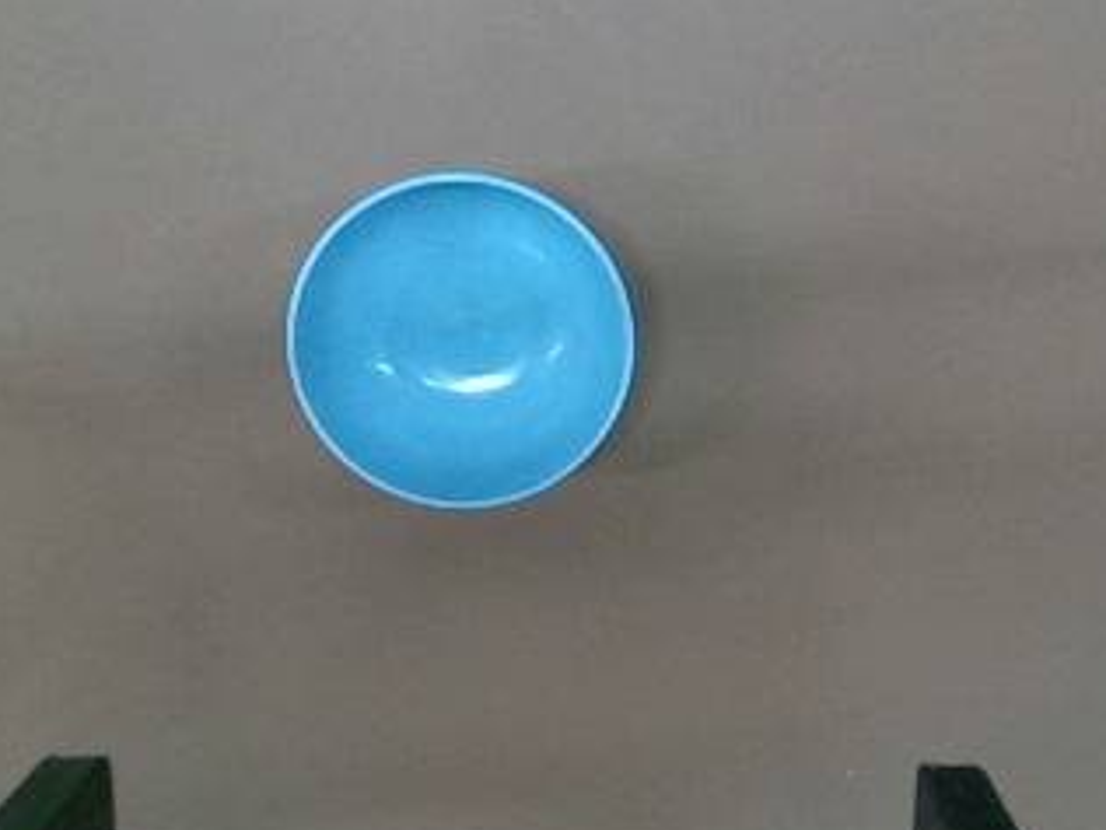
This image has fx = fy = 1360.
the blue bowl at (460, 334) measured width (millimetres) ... 136
